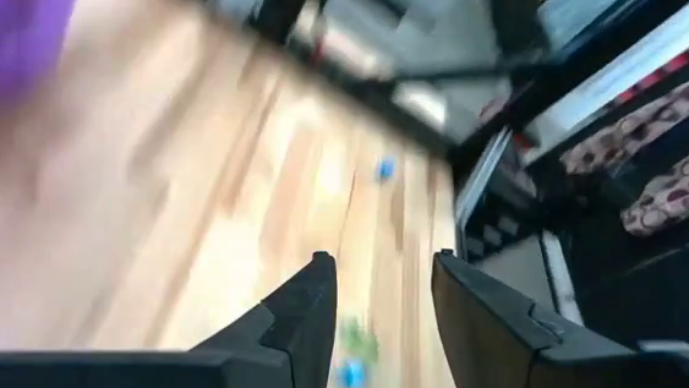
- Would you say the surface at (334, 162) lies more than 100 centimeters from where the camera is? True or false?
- False.
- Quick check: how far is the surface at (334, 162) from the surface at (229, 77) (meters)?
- About 0.162 meters.
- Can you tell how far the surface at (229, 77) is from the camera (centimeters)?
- About 47.7 centimeters.
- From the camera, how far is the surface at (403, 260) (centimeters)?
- About 47.9 centimeters.
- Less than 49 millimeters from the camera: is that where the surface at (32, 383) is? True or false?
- True.
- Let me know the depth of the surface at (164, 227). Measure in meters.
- About 0.332 meters.
